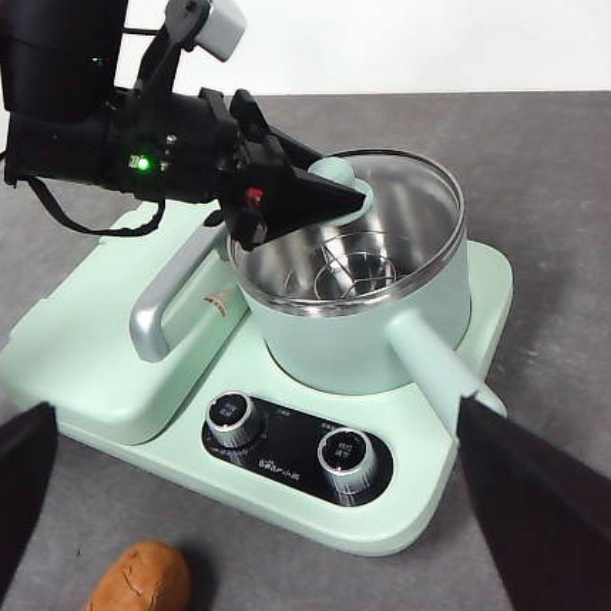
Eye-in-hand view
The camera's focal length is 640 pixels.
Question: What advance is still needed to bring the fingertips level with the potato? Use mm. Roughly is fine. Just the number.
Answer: 191

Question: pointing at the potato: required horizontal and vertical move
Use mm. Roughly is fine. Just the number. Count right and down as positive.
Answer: [-65, 244]

